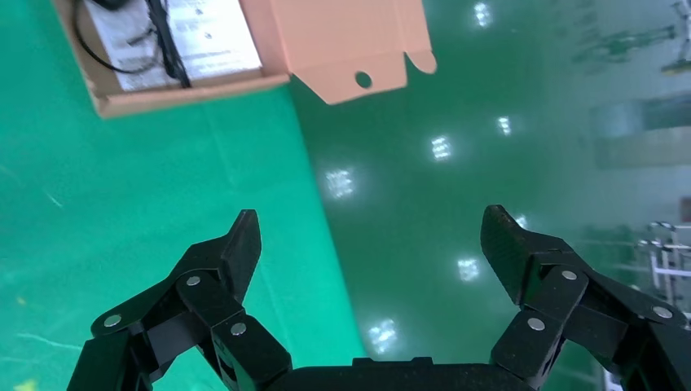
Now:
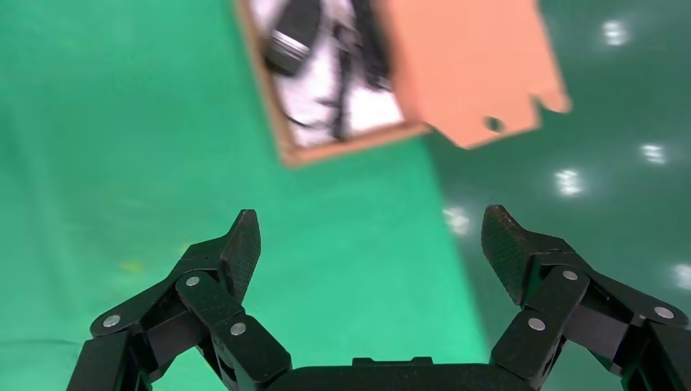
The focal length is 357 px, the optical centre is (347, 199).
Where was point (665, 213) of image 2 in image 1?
[509, 176]
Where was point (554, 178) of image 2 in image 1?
[426, 144]
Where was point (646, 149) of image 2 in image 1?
[502, 119]
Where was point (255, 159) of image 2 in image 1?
[44, 102]
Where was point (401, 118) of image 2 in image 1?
[261, 65]
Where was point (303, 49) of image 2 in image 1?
out of view
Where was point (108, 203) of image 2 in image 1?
out of view
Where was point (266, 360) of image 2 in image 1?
on the gripper
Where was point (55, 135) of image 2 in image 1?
out of view
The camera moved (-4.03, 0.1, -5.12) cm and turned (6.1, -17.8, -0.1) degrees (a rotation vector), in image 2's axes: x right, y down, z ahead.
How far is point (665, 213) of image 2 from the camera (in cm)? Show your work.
In image 1: (509, 176)
Lens distortion: small
With the camera's turn undone = (509, 176) rotated by (-6.1, 17.8, 0.1) degrees = (670, 214)
Shift in x = 670 - 665 = 5 px, too small to triangulate
Depth by eye ≈ 61.2 cm
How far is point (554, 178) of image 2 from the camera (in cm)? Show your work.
In image 1: (426, 144)
Lens distortion: small
With the camera's turn undone = (426, 144) rotated by (-6.1, 17.8, 0.1) degrees = (554, 178)
Shift in x = 554 - 554 = 0 px, too small to triangulate
Depth by eye ≈ 55.3 cm
